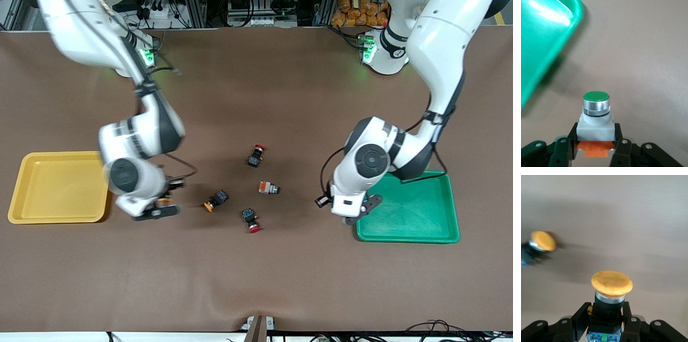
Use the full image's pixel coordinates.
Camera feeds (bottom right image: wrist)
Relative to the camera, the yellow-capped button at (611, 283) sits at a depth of 4.8 in.
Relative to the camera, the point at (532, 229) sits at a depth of 10.0 in.
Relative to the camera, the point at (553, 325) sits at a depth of 4.5 in.
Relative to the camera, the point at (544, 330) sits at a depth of 4.1 in.
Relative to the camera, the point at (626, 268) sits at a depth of 10.7 in.
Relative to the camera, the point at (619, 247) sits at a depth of 10.1 in.
